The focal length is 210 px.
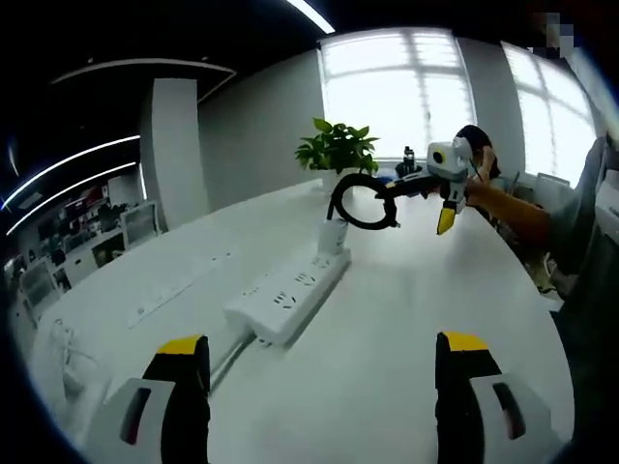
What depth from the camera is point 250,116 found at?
7.797ft

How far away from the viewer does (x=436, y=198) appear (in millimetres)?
738

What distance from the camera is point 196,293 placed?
27.7 centimetres

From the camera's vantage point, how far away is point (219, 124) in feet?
8.504

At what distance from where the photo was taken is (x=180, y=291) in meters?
0.282

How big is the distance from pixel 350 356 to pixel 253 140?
9.617 ft

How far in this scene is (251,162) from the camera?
8.672 ft

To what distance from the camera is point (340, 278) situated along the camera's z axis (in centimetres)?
29.2

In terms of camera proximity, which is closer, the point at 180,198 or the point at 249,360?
the point at 249,360

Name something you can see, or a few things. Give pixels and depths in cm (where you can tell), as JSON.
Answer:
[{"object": "small white charger", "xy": [334, 235], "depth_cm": 29.9}, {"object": "black coiled cable", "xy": [360, 201]}, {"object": "green potted plant", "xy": [338, 148], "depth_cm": 76.3}, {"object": "white desk", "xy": [406, 319], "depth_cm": 20.2}, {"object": "white power strip", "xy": [287, 298], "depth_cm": 22.1}, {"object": "bright window", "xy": [397, 91]}]

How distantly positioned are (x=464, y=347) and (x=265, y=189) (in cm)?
287.5

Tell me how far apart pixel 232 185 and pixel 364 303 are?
316.4 centimetres

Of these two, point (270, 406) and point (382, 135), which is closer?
point (270, 406)

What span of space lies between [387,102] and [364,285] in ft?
7.627

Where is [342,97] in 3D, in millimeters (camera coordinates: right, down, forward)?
(293, -1714, 1961)

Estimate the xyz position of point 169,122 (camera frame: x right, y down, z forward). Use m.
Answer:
(-1.996, -1.621, 1.853)

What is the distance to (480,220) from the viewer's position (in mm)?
462

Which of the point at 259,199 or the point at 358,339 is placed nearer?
the point at 358,339
